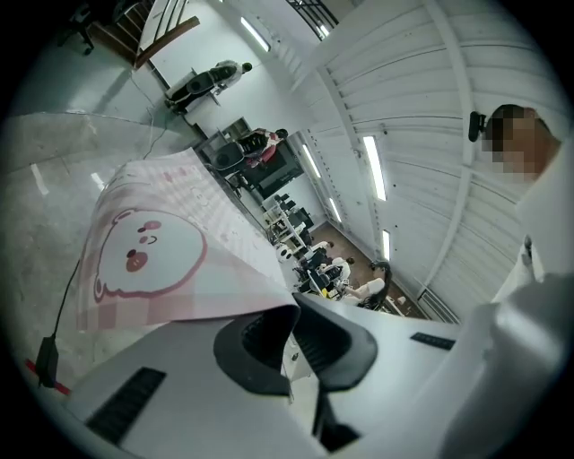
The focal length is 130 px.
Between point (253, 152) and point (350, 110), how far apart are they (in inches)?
75.00

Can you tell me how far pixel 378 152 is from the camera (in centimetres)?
154.1

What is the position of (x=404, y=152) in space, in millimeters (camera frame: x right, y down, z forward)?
(1770, -1147, 1509)

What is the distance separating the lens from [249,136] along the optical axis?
5.075ft

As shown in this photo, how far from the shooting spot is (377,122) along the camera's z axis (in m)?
1.55

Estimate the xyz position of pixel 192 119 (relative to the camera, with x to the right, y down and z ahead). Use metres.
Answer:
(-1.883, -2.172, 1.929)

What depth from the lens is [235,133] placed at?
2419mm

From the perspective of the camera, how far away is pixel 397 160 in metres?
1.70

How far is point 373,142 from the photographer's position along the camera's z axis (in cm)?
147.6

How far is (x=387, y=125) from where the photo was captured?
4.800 feet

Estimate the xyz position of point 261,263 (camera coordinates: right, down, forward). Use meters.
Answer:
(-0.103, 0.140, 0.530)

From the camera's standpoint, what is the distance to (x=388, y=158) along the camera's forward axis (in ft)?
5.97

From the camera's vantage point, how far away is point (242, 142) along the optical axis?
5.124ft

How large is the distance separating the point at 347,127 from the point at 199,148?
9.590 ft

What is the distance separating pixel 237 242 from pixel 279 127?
10.350ft
